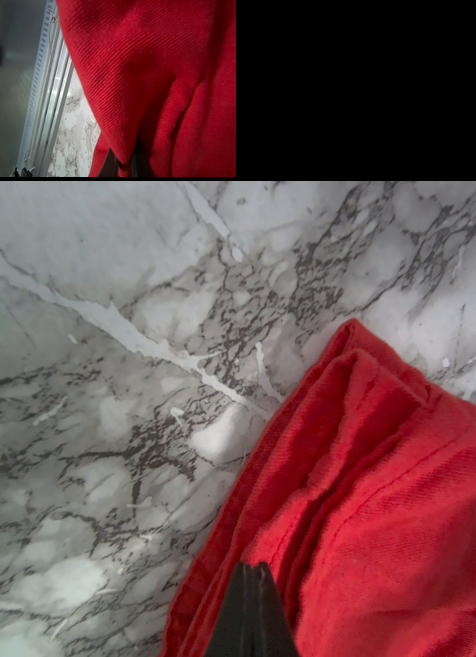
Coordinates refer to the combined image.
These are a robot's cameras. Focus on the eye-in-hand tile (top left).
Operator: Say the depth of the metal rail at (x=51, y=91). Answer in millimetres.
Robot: I'd estimate 209mm.
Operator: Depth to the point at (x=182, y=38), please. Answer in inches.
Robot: I'd say 2.1in.
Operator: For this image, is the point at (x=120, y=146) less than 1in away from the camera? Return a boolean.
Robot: False
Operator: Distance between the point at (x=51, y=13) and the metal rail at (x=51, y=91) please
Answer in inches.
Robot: Just about 5.5in.
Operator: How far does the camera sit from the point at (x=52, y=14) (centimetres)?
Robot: 19.2cm or so.
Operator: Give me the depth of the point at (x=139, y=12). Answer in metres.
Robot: About 0.051m.
